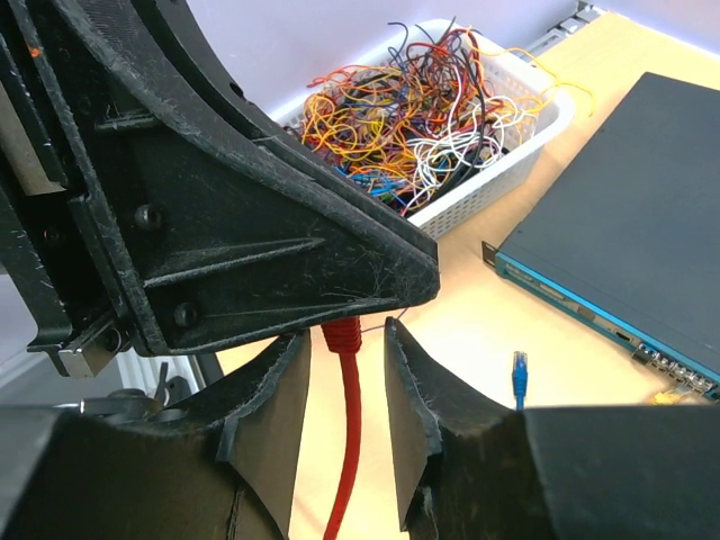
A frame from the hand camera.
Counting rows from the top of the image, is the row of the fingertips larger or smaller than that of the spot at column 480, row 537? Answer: smaller
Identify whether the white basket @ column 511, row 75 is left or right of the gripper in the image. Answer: right
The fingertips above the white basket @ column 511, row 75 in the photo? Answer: no
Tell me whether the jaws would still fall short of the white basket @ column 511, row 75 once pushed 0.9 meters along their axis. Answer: no
